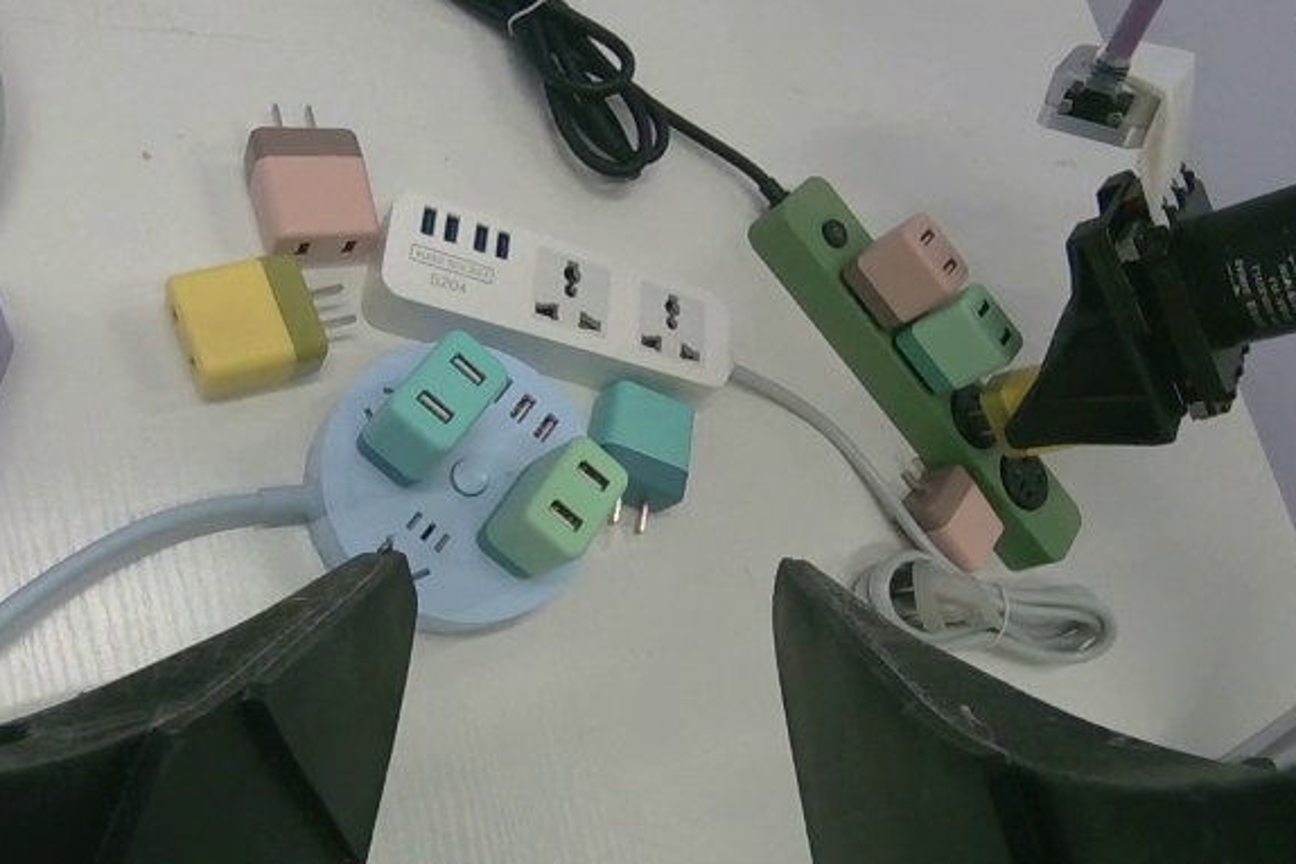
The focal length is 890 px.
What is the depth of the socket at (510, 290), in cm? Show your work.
Physical size ≈ 15.5 cm
Edges: (384, 256), (730, 351)
Size in the image = √((730 - 384)² + (351 - 256)²) = 359 px
Distance from the camera = focal length · physical size / size in the image = 890 · 15.5 / 359 = 38.4 cm
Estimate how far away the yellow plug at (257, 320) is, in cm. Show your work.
Physical size ≈ 4.5 cm
Edges: (182, 342), (312, 305)
Size in the image = √((312 - 182)² + (342 - 305)²) = 135 px
Distance from the camera = focal length · physical size / size in the image = 890 · 4.5 / 135 = 29.7 cm
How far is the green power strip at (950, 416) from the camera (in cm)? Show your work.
Physical size ≈ 24.2 cm
Edges: (781, 203), (1062, 557)
Size in the image = √((1062 - 781)² + (557 - 203)²) = 452 px
Distance from the camera = focal length · physical size / size in the image = 890 · 24.2 / 452 = 47.7 cm
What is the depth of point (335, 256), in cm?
34.4
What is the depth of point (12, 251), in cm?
29.8
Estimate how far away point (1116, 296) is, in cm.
35.4
